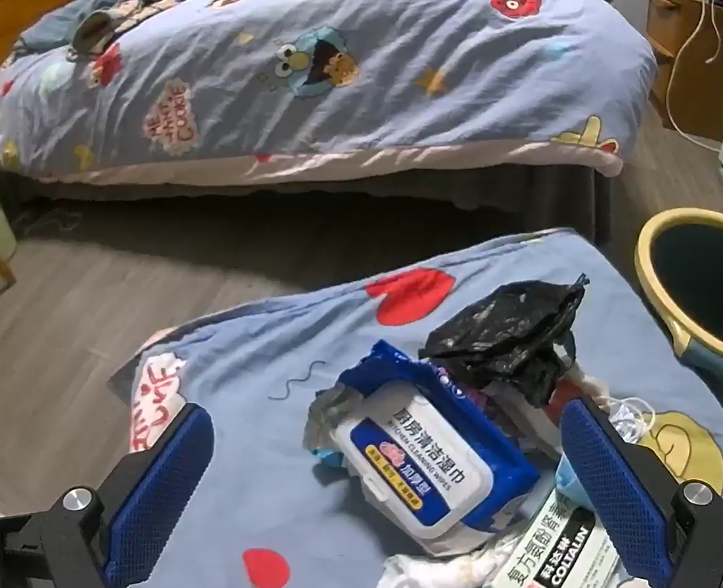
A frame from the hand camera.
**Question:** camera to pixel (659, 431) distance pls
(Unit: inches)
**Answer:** 11.4 in

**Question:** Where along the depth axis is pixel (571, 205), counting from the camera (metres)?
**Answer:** 0.600 m

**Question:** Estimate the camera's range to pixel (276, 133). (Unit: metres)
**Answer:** 0.692 m

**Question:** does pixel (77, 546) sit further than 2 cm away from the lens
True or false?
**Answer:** True

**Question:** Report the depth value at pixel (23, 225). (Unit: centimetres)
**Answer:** 127.1 cm

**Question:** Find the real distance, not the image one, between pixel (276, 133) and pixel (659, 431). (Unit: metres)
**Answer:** 0.686 m

